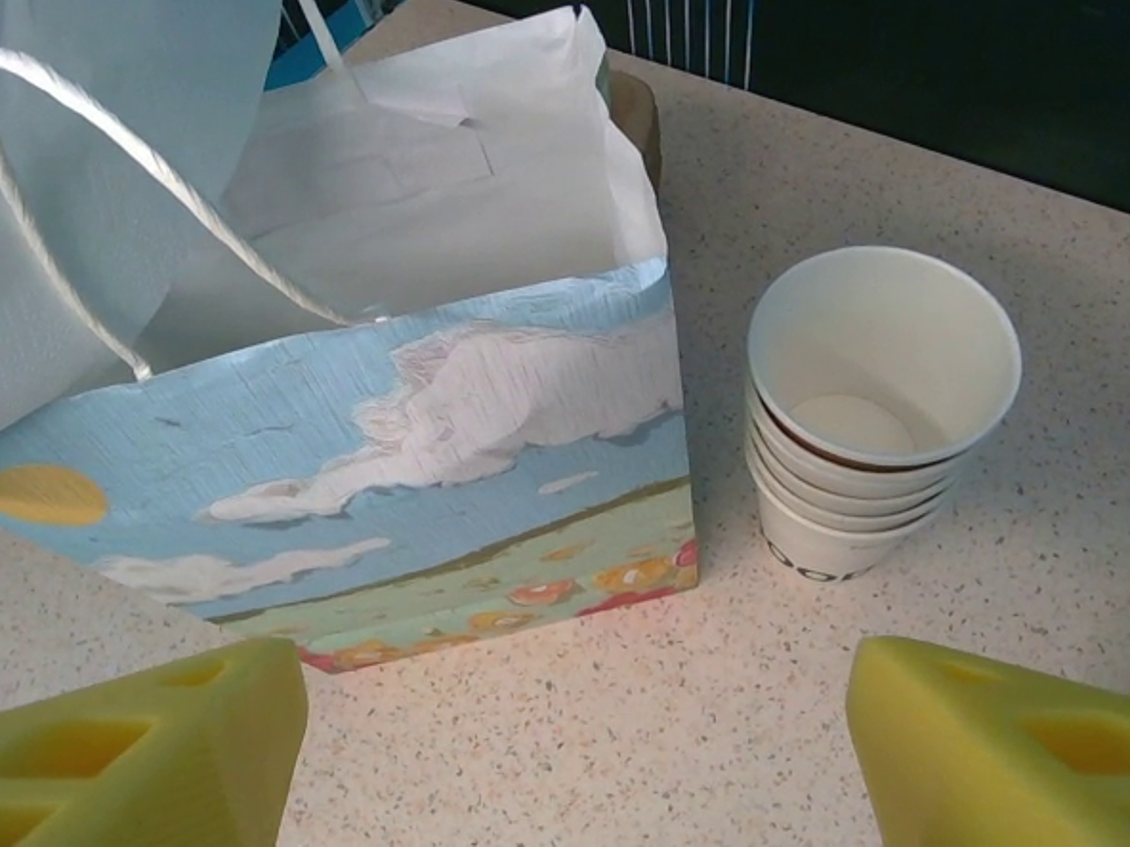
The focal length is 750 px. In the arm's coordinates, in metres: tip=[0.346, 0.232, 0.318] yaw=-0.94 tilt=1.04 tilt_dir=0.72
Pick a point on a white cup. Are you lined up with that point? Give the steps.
White cup: pixel (886, 361)
Spot straight below the gripper: (674, 819)
Error right in the picture ≈ 0.106 m
Error up in the picture ≈ 0.158 m
Picture right, in the arm's axes = (cos(yaw), sin(yaw)) = (cos(-0.94), sin(-0.94)) = (0.590, -0.808)
Picture up, in the arm's axes = (-sin(yaw), cos(yaw)) = (0.808, 0.590)
Move = error right · picture right + error up · picture up = 0.106 · (0.590, -0.808) + 0.158 · (0.808, 0.590) = (0.190, 0.008) m
Target = tip + move = (0.346, 0.232) + (0.190, 0.008) = (0.536, 0.240) m
Distance to move = √(0.190² + 0.008²) = 0.190 m
Lined up (within 0.02 m)? 0.190 ≥ 0.02, so no
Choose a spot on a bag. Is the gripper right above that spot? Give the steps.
Bag: pixel (449, 470)
Spot straight below the gripper: (674, 819)
Error right in the picture ≈ -0.053 m
Error up in the picture ≈ 0.083 m
Picture right, in the arm's axes = (cos(yaw), sin(yaw)) = (cos(-0.94), sin(-0.94)) = (0.590, -0.808)
Picture up, in the arm's axes = (-sin(yaw), cos(yaw)) = (0.808, 0.590)
Move = error right · picture right + error up · picture up = -0.053 · (0.590, -0.808) + 0.083 · (0.808, 0.590) = (0.036, 0.092) m
Target = tip + move = (0.346, 0.232) + (0.036, 0.092) = (0.382, 0.324) m
Distance to move = √(0.036² + 0.092²) = 0.099 m
Lined up (within 0.02 m)? 0.099 ≥ 0.02, so no
